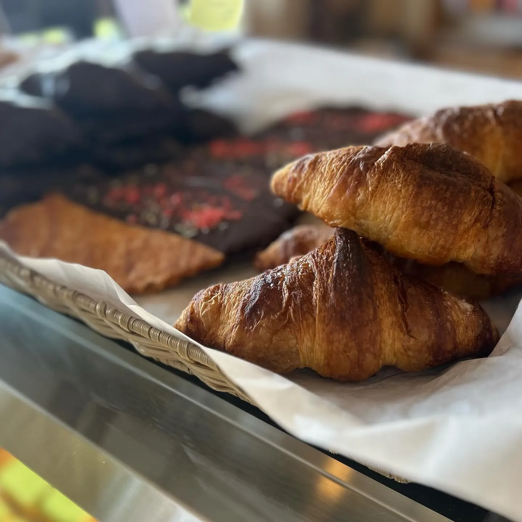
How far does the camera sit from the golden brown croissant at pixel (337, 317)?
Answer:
It's roughly 39.3cm from the lens.
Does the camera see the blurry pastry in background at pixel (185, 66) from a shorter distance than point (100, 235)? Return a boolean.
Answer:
false
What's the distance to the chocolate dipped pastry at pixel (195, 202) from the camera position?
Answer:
Approximately 56.9cm.
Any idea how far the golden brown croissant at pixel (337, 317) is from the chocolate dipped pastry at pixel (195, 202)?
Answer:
It comes to 20.4cm.
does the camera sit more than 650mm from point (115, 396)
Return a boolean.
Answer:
false
